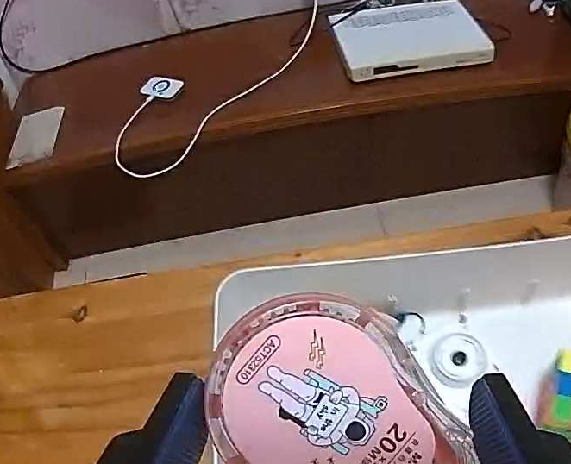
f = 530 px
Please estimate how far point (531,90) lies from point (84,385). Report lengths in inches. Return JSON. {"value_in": 39.6}
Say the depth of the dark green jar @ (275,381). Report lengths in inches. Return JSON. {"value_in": null}
